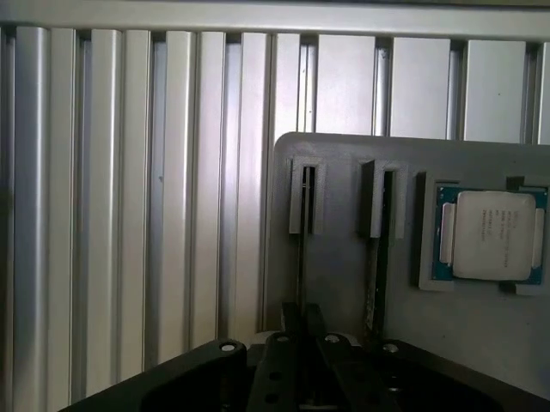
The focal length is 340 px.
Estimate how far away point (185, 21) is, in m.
0.177
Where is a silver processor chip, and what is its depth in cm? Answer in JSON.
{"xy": [494, 234], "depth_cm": 15.6}
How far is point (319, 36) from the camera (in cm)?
17.7
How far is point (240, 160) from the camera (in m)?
0.179
